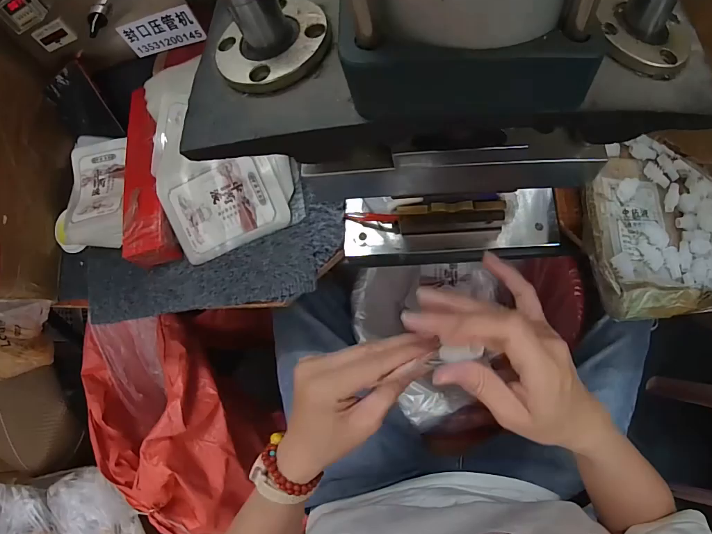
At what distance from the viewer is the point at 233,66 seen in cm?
17.1

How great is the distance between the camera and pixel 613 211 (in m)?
0.372

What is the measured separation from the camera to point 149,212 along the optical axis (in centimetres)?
43.6

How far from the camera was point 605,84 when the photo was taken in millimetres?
144

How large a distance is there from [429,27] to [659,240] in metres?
0.373

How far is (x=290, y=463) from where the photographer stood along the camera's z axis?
299mm

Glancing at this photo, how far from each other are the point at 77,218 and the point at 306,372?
387 mm

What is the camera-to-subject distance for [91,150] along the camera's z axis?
487 mm

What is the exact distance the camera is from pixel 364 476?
0.498m

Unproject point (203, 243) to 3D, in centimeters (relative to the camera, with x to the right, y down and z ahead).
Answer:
(-17.0, -2.5, 45.5)

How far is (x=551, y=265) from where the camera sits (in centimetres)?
64.0

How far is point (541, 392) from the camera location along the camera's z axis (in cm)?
21.6

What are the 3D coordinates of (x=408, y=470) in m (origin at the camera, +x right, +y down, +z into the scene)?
(0.064, 0.268, 0.516)

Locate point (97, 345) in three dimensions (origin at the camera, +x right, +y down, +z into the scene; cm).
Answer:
(-47.9, 14.8, 67.8)
